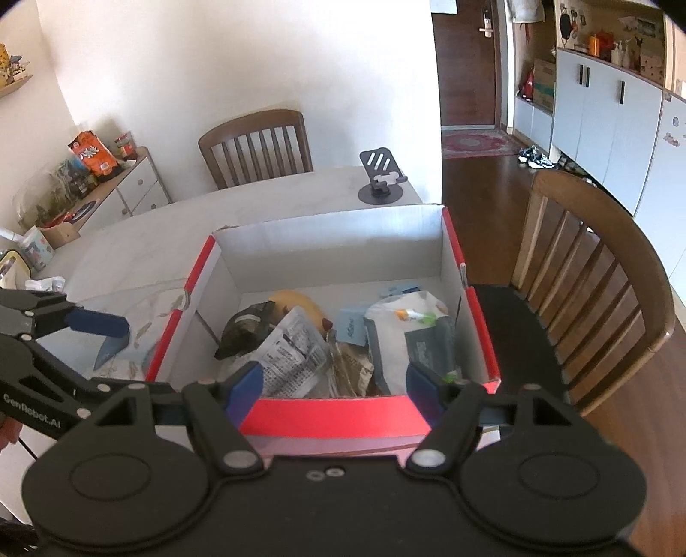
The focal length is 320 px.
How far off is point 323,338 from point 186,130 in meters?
1.276

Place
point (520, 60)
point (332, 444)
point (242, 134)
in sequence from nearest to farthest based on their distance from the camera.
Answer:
point (332, 444)
point (242, 134)
point (520, 60)

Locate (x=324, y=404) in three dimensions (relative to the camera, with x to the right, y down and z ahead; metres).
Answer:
(-0.007, 0.074, 0.203)

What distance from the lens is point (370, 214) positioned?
1.117 feet

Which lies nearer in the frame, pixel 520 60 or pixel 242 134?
pixel 242 134

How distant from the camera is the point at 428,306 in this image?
0.863 ft

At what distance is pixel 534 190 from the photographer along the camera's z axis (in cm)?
57.0

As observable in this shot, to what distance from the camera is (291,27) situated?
0.862 m

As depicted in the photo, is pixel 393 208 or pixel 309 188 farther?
pixel 309 188

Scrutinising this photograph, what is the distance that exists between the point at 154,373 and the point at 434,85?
132.6 centimetres

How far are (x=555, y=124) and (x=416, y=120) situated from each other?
1.527 meters

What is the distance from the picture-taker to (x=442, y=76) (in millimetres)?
2235

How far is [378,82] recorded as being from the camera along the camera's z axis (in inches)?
41.14

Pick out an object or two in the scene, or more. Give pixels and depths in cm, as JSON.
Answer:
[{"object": "low cabinet", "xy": [137, 184], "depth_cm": 110.8}, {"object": "black packet", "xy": [247, 328], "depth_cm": 31.0}, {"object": "red cardboard box", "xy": [335, 416], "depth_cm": 22.3}, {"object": "wipes pack", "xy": [429, 347], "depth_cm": 25.4}, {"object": "printed white wrapper", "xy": [292, 356], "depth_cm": 28.0}, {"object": "dark phone stand", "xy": [382, 180], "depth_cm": 50.4}]

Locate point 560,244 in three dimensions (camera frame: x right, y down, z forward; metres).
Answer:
(1.200, -0.257, 1.389)

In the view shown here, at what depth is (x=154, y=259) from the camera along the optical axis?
0.559 m

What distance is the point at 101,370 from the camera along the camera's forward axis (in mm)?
388

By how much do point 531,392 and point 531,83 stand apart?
2.890 metres
